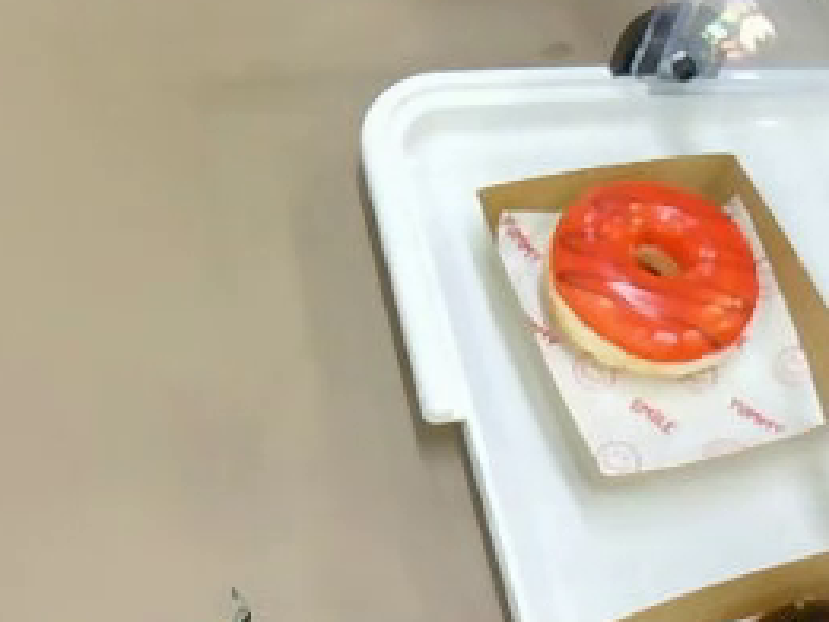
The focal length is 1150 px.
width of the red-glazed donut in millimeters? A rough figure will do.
87
